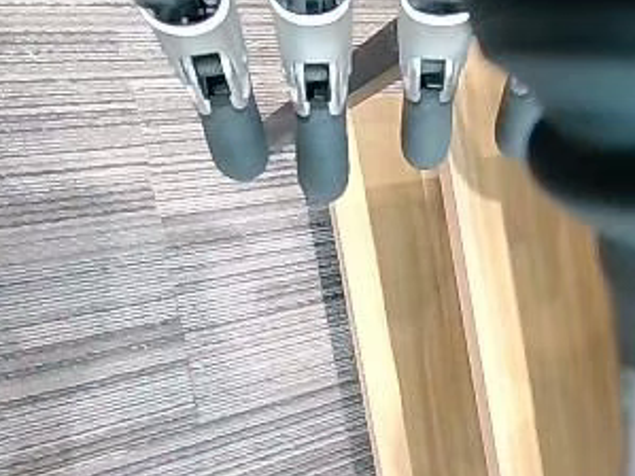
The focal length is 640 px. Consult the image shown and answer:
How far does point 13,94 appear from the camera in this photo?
0.521 m

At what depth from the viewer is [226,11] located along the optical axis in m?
0.112

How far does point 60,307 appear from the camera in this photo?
522mm

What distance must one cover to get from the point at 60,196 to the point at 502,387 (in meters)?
0.375

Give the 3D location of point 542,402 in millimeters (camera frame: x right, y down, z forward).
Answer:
(129, 94, 353)

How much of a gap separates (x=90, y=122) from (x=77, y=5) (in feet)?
0.308

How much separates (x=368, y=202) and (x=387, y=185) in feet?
0.074

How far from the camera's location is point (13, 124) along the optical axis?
519 mm

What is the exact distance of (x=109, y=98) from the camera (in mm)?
547

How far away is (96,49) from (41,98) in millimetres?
61

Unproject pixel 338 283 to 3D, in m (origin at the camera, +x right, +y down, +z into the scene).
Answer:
(0.021, 0.044, 0.616)

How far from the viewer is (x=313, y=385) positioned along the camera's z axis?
601mm

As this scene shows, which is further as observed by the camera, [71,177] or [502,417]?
[71,177]

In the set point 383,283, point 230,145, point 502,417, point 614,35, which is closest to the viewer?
point 614,35

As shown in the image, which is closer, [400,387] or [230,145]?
[230,145]

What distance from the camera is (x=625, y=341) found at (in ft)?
0.182

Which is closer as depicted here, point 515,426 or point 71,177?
point 515,426

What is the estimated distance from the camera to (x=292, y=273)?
0.598 m

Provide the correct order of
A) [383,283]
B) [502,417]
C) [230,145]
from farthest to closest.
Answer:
1. [383,283]
2. [502,417]
3. [230,145]

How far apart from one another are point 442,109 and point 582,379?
260mm

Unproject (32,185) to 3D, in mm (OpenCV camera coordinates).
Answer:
(-223, -40, 521)

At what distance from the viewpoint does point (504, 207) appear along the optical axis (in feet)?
1.130

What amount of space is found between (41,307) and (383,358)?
276mm
